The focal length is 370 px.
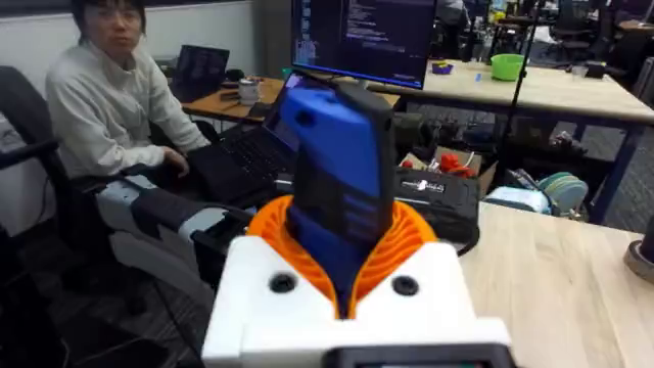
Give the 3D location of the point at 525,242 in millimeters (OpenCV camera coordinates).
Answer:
(373, 123, 718)

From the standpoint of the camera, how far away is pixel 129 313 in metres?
1.53

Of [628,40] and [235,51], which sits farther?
[628,40]

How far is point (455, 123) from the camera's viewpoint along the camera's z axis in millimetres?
2865

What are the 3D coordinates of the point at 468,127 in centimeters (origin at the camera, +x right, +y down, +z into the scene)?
(104.5, -39.3, 285.6)

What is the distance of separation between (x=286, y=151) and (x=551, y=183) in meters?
0.72

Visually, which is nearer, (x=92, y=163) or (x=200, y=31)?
(x=92, y=163)

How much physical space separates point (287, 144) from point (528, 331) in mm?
722

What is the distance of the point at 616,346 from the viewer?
51.4 centimetres

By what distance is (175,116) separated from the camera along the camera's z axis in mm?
1496

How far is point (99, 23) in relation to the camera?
114.1 centimetres

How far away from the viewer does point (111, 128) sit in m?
1.29

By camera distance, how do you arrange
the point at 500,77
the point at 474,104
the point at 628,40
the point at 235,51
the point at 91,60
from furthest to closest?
the point at 628,40, the point at 235,51, the point at 500,77, the point at 474,104, the point at 91,60

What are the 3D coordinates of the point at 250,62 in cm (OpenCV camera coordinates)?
(-70.5, -101.3, 326.5)

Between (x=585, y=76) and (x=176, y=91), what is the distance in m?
2.49

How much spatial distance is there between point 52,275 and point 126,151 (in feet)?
2.84

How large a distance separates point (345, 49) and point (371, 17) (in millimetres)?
162

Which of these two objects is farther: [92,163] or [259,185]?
[92,163]

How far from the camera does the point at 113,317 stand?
1508 millimetres

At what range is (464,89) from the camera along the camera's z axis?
2.04 m

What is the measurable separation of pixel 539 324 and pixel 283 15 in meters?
3.00

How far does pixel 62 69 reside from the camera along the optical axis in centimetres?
114.2

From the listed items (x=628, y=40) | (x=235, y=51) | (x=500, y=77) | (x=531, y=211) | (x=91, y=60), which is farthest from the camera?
(x=628, y=40)
